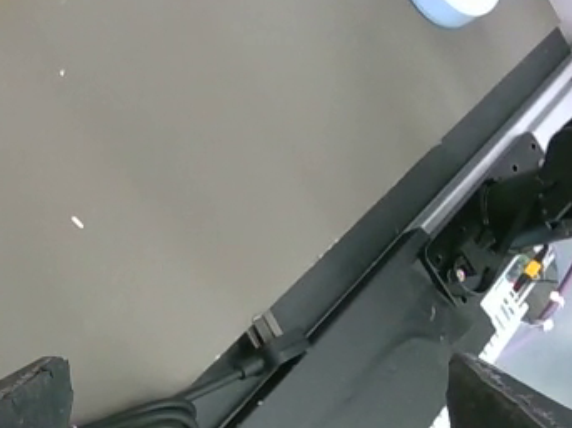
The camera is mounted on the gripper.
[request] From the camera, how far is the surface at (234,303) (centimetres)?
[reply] 41.9 centimeters.
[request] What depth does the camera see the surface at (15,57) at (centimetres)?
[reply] 37.6 centimeters.
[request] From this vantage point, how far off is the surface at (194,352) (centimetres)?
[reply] 39.6 centimeters.
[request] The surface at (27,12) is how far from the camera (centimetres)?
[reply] 38.6 centimeters.
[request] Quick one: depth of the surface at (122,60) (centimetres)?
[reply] 41.4 centimeters.
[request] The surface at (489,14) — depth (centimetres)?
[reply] 65.2 centimeters.
